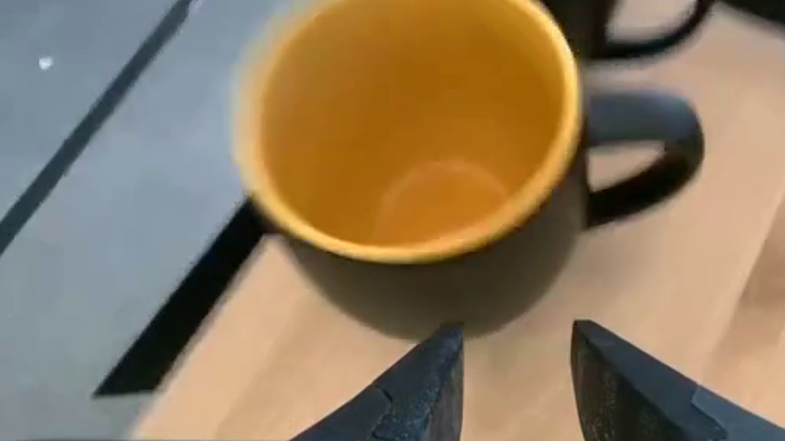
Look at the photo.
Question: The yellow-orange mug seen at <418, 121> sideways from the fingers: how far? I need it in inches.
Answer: 1.1 left

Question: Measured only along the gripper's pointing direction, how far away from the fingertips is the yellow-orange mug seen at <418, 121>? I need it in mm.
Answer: 82

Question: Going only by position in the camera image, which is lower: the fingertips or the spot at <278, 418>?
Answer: the spot at <278, 418>

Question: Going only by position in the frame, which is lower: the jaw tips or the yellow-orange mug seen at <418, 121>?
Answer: the jaw tips

